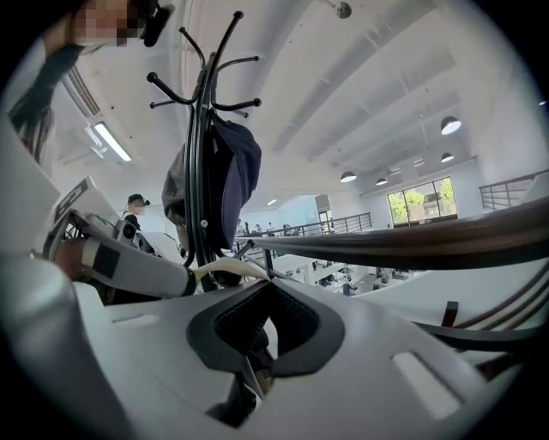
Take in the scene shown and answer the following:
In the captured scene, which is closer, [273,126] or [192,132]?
[192,132]

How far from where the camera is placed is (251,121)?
8.955 ft

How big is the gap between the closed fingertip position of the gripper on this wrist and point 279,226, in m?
5.328

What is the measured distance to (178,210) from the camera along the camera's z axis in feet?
0.701

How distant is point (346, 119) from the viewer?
9.240 feet

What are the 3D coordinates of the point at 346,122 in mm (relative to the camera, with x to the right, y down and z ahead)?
(2057, -2680, 2905)

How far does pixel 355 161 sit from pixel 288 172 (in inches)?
110.38

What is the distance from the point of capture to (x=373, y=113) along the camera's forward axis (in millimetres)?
2418

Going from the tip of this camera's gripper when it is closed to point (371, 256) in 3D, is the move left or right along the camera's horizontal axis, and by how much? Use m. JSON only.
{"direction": "right", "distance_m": 0.216}

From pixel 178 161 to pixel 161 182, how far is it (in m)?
4.663

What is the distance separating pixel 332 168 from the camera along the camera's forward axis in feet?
16.522

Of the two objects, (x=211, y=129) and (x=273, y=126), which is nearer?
(x=211, y=129)

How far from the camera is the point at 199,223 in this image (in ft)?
0.586

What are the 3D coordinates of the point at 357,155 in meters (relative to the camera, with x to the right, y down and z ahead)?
(3.160, -2.333, 4.183)

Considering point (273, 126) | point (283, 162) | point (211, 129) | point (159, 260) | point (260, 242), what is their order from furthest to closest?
point (283, 162) → point (273, 126) → point (260, 242) → point (211, 129) → point (159, 260)

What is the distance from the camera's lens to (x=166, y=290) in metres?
0.068

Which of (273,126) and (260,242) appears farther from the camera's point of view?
(273,126)

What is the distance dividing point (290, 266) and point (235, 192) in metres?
3.725

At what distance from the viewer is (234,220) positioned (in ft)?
0.592

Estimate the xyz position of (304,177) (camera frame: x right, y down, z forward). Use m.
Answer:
(1.149, -1.533, 4.808)

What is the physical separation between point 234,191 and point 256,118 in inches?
134.81

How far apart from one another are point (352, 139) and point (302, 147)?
1673 millimetres

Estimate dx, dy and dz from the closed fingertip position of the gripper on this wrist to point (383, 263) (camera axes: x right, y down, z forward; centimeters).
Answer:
(23.6, 4.3, 10.8)

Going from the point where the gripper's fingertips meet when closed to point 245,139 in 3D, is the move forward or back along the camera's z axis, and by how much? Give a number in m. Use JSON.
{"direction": "forward", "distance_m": 0.090}

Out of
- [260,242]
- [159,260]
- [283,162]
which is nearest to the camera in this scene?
[159,260]

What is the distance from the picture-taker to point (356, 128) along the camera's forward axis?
3034 millimetres

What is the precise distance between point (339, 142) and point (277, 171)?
2.310 metres
